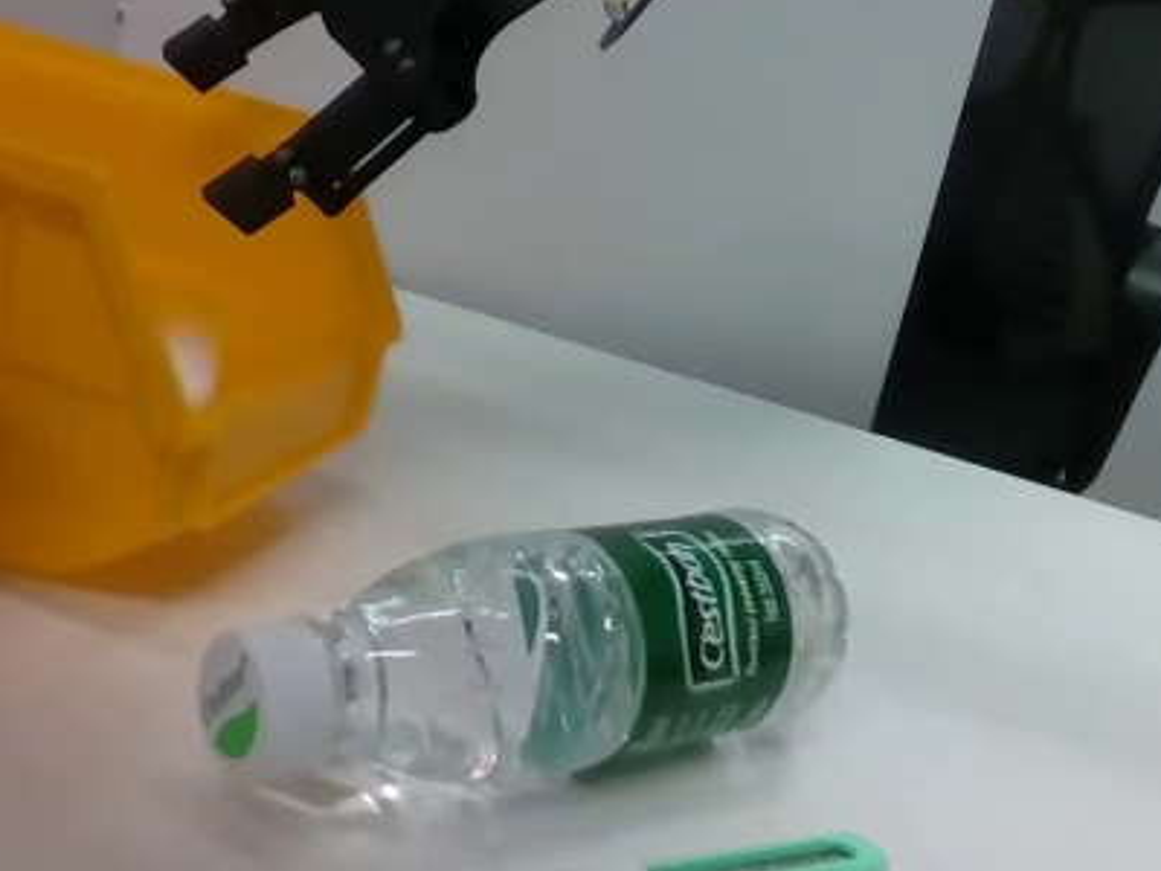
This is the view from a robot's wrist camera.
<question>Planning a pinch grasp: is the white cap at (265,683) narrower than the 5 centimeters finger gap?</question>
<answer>yes</answer>
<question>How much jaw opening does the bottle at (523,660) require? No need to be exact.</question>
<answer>roughly 6 centimeters</answer>
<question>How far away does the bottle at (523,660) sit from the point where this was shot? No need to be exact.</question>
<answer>41 centimeters, roughly.</answer>
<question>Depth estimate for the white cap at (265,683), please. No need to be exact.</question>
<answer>38 centimeters or so.</answer>
